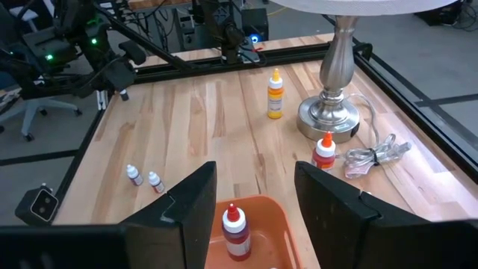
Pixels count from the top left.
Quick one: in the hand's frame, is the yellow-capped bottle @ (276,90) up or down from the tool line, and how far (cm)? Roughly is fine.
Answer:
The gripper's vertical error to the yellow-capped bottle @ (276,90), expressed in its own frame, is 4 centimetres down.
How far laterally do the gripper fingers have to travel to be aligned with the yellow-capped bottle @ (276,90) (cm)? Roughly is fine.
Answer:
For the yellow-capped bottle @ (276,90): 7 centimetres to the right.
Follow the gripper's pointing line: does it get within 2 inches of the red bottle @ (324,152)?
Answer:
no
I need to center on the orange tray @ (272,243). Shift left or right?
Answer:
Confirmed: right.
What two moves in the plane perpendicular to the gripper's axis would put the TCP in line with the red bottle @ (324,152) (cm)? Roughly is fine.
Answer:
To center the red bottle @ (324,152) on the tool axis, the gripper moves 12 centimetres to the right and 10 centimetres down.
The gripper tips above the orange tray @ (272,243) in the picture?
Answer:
Yes.
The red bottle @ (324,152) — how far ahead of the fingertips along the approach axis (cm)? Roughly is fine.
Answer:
Around 24 centimetres forward.
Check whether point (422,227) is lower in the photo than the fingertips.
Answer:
Yes.
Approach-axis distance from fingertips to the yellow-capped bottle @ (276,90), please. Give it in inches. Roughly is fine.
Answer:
About 17 inches, forward only.
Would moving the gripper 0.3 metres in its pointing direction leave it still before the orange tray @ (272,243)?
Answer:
no
